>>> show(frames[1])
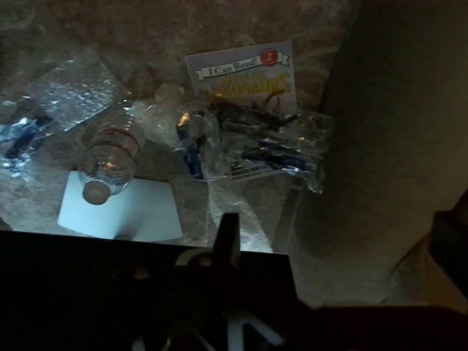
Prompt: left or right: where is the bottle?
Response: left

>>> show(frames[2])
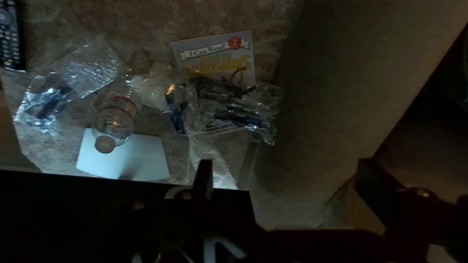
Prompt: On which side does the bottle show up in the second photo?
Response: left

